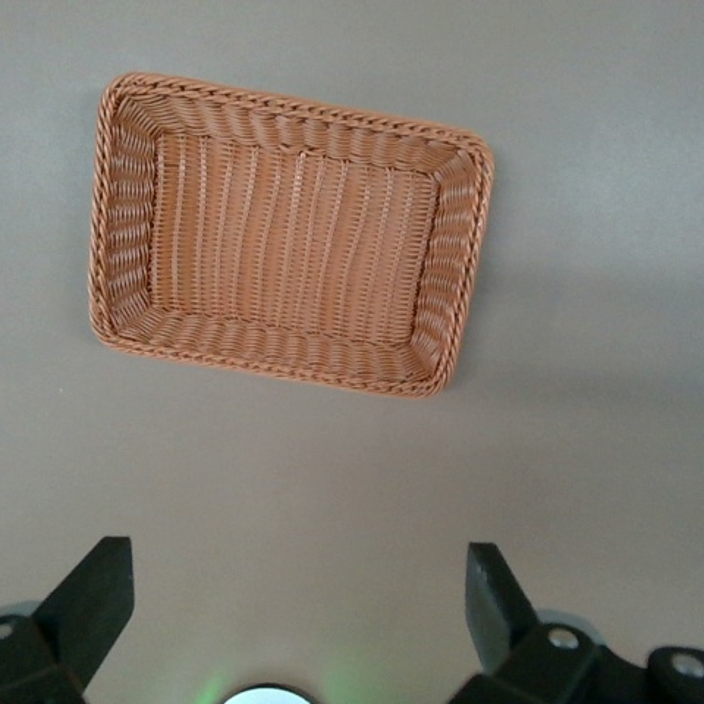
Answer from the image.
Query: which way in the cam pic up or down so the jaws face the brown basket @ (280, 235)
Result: up
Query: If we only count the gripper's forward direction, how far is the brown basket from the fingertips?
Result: approximately 41.3 centimeters
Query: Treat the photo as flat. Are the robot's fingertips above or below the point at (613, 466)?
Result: below
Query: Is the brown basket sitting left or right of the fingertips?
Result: left
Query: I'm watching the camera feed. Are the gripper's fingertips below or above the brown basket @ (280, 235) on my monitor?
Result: below
